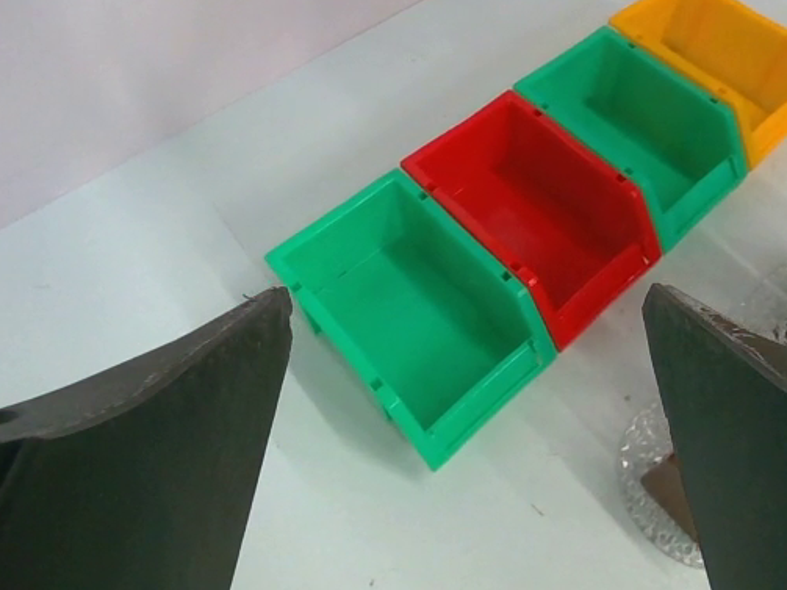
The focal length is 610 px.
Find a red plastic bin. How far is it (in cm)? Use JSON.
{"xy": [567, 223], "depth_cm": 54.0}
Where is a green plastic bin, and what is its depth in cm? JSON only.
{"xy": [431, 320], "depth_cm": 49.0}
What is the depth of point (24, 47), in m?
0.441
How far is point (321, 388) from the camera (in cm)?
46.0
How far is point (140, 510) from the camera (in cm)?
8.3
